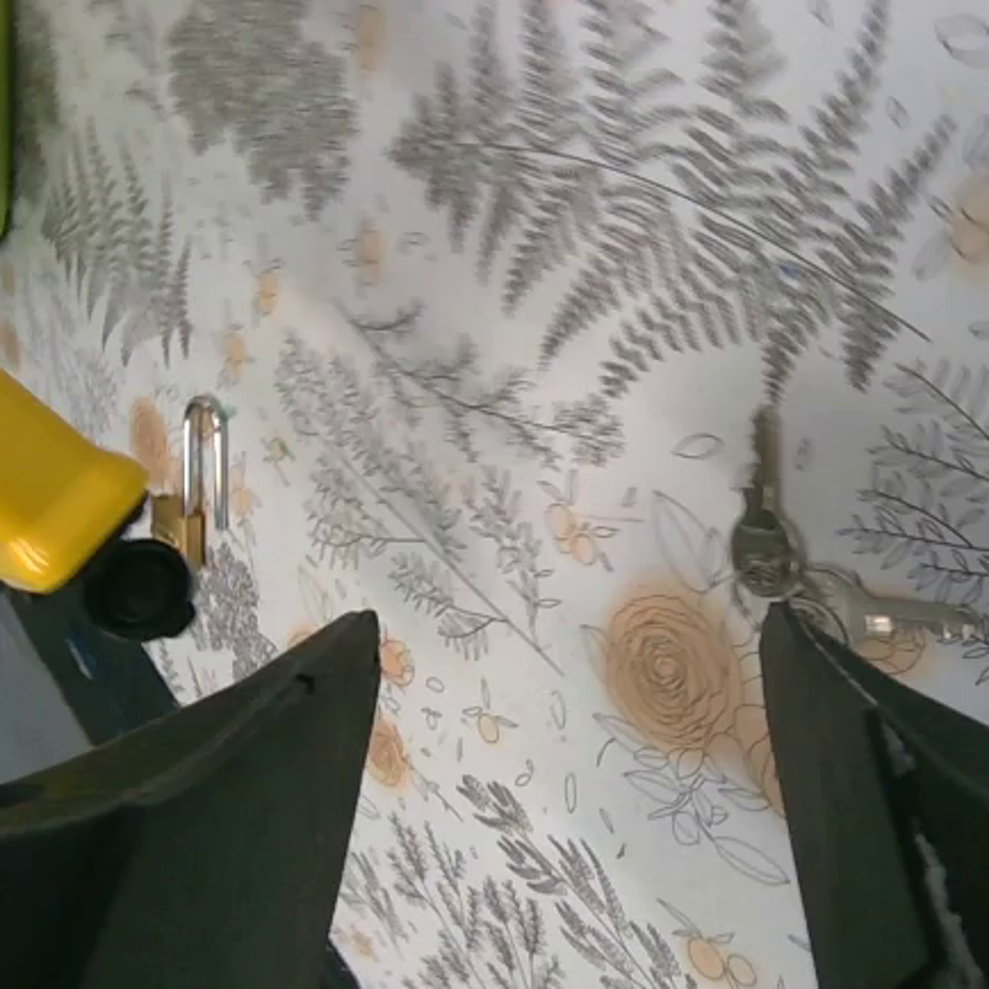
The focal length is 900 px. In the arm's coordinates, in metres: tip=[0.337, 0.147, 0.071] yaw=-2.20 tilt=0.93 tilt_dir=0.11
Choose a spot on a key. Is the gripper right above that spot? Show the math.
Key: at (769, 561)
Going straight down, the gripper lands at: (768, 553)
Offset right in the image ≈ 0.001 m
Offset up in the image ≈ -0.001 m
Image right, in the arm's axes = (cos(yaw), sin(yaw)) = (cos(-2.20), sin(-2.20)) = (-0.589, -0.808)
Image up, in the arm's axes = (-sin(yaw), cos(yaw)) = (0.808, -0.589)
Move = offset right × image right + offset up × image up = 0.001 × (-0.589, -0.808) + (-0.001) × (0.808, -0.589) = (-0.001, 0.000) m
Target = tip + move = (0.337, 0.147) + (-0.001, 0.000) = (0.336, 0.147) m
Length of the move = √((-0.001)² + 0.000²) = 0.001 m
Lined up (within 0.02 m)? 0.001 < 0.02, so yes
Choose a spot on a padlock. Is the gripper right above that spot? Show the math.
Padlock: at (176, 516)
Going straight down, the gripper lands at: (768, 553)
Offset right in the image ≈ -0.276 m
Offset up in the image ≈ -0.034 m, after correcting for the viewing angle (in raw pixels, the point is above the landing spot)
Image right, in the arm's axes = (cos(yaw), sin(yaw)) = (cos(-2.20), sin(-2.20)) = (-0.589, -0.808)
Image up, in the arm's axes = (-sin(yaw), cos(yaw)) = (0.808, -0.589)
Move = offset right × image right + offset up × image up = -0.276 × (-0.589, -0.808) + (-0.034) × (0.808, -0.589) = (0.135, 0.243) m
Target = tip + move = (0.337, 0.147) + (0.135, 0.243) = (0.472, 0.390) m
Length of the move = √(0.135² + 0.243²) = 0.278 m
Lined up (within 0.02 m)? 0.278 ≥ 0.02, so no
